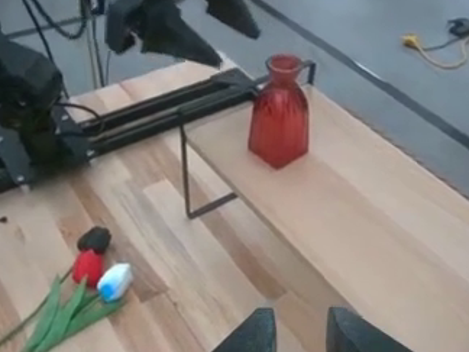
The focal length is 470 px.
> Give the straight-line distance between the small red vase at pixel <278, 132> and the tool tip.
41.6cm.
